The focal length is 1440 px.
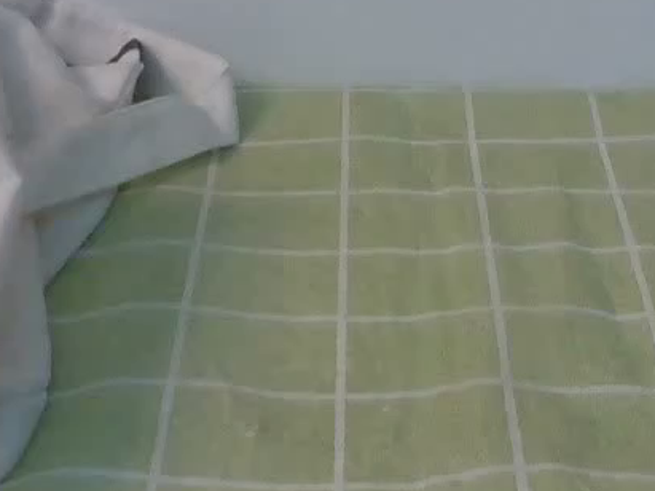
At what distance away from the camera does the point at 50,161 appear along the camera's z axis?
1.519 ft

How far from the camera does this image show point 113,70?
1.748ft

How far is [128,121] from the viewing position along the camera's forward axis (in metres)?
0.499

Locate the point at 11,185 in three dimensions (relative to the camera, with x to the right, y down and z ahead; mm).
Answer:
(-85, -16, 393)

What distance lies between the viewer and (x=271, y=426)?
385 mm

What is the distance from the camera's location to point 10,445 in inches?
14.52

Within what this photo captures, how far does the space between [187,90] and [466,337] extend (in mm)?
173

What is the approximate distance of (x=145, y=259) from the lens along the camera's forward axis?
46.1 centimetres

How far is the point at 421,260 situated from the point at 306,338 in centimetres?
5.9

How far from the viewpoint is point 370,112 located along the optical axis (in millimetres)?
560

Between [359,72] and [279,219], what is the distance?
113 millimetres

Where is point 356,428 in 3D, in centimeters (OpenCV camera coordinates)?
(0.8, 4.9, 38.6)

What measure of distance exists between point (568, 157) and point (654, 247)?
0.224 feet

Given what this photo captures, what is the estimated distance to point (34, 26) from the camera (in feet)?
1.662

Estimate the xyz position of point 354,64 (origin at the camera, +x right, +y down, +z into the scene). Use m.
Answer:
(0.011, -0.071, 0.576)

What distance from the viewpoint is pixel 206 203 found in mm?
496
